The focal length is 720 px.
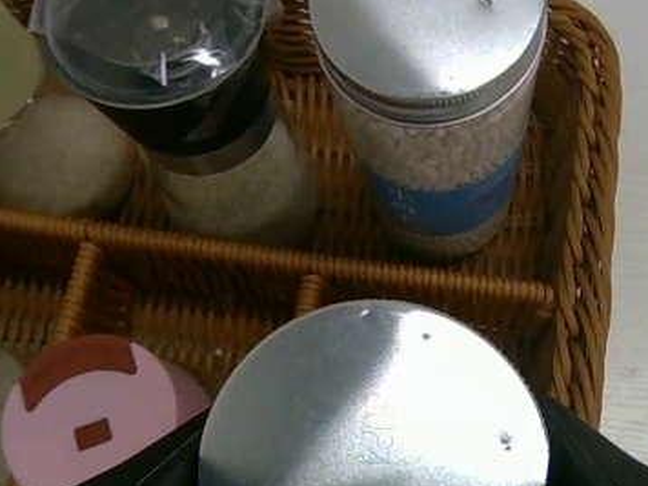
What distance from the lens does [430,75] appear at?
172mm

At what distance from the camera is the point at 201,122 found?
211 mm

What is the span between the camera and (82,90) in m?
0.202

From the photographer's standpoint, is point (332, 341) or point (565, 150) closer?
point (332, 341)

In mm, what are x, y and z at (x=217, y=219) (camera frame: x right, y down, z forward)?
(-38, -8, 272)

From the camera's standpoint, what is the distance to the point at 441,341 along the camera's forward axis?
0.113 m

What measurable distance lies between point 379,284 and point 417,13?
4.21 inches

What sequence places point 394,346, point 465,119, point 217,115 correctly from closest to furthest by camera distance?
point 394,346
point 465,119
point 217,115

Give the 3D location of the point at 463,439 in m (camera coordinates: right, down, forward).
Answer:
(0.021, 0.030, 0.107)

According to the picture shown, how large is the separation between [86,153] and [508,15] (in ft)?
0.615

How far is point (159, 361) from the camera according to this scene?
195mm

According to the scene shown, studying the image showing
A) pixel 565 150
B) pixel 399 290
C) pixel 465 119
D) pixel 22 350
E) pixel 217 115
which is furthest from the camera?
pixel 22 350

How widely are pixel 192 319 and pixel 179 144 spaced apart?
4.35 inches

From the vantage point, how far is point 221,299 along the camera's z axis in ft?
0.999

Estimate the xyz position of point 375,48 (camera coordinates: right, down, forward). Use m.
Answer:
(0.013, -0.046, 0.176)

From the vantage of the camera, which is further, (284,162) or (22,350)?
(22,350)

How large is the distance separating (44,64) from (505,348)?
0.201m

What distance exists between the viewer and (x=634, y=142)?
0.328 meters

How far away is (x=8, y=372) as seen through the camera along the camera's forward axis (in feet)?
0.833

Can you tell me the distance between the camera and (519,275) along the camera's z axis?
30.5cm

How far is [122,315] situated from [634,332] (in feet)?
0.708

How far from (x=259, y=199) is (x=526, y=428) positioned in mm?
176

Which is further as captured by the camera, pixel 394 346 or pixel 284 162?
pixel 284 162
